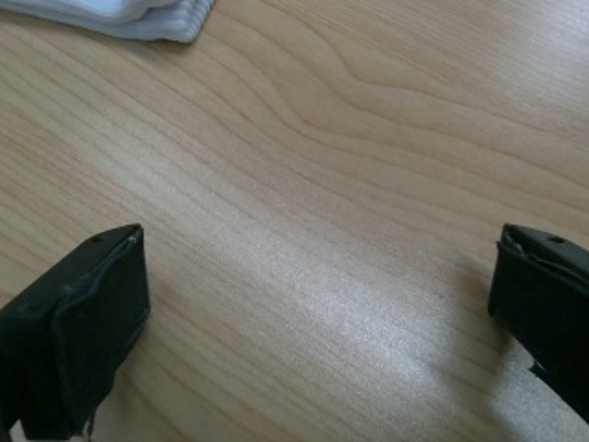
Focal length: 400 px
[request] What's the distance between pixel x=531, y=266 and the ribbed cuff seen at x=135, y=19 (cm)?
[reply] Looks like 13.8 centimetres.
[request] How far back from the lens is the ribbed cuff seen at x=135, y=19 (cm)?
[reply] It's roughly 13.4 centimetres from the lens.
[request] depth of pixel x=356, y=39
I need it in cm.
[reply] I'd estimate 14.0 centimetres.
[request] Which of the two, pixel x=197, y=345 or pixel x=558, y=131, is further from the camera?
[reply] Pixel x=558, y=131 is more distant.
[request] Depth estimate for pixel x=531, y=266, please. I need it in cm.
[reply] Looks like 7.5 centimetres.
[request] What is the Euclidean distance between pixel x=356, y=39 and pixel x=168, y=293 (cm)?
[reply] 10.5 centimetres or so.
